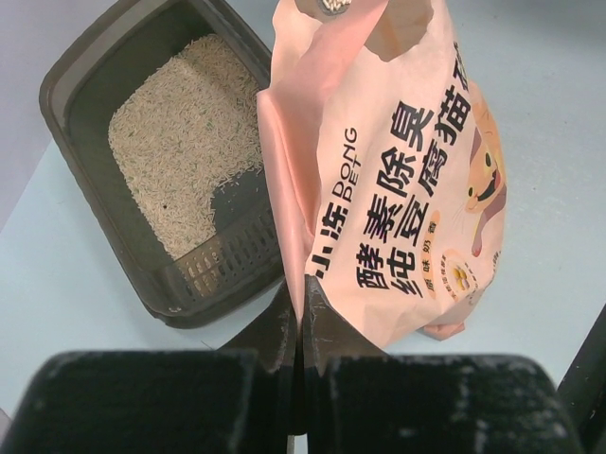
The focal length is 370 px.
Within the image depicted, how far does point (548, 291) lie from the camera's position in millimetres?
343

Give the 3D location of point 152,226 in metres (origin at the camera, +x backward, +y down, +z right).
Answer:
(-0.468, -0.004, -0.195)

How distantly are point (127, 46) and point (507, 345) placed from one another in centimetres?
53.3

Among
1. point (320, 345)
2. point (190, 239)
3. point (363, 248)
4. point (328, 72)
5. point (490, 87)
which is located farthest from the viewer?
point (190, 239)

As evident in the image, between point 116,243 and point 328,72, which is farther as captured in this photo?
point 116,243

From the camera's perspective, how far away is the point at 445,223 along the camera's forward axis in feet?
0.789

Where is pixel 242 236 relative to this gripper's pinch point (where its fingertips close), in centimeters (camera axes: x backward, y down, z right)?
(-21.1, -1.1, -6.0)

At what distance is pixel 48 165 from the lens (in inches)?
21.51

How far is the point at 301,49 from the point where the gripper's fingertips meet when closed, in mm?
94

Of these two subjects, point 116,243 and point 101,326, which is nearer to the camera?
point 116,243

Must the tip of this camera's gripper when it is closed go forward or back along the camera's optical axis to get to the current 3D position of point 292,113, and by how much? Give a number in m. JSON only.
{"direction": "back", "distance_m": 0.019}

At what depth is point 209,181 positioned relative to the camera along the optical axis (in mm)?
455

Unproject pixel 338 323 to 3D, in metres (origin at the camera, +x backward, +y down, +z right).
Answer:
(-0.093, 0.024, 0.008)

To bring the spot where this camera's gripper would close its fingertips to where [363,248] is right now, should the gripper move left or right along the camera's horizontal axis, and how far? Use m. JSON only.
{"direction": "right", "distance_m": 0.030}

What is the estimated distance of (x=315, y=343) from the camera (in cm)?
8.0

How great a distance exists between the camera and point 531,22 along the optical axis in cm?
37.9

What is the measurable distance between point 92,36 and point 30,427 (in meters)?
0.486

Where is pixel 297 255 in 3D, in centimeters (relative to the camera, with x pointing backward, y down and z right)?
(-12.5, 0.9, -0.3)

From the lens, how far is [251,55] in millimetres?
364

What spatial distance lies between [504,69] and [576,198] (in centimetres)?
14.9

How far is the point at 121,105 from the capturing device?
0.509 meters

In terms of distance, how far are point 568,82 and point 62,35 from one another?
618mm

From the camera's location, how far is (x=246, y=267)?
35.1cm

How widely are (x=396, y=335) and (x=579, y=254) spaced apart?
25.5 centimetres

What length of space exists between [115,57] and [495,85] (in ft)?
1.426

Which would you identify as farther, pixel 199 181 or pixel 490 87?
pixel 199 181

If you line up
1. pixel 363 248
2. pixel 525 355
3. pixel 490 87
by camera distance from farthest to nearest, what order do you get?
pixel 490 87 → pixel 525 355 → pixel 363 248
